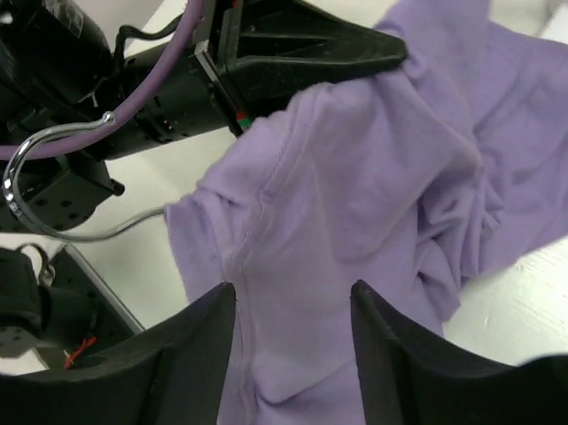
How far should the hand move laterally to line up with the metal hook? 0.165 m left.
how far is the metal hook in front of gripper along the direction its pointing 0.081 m.
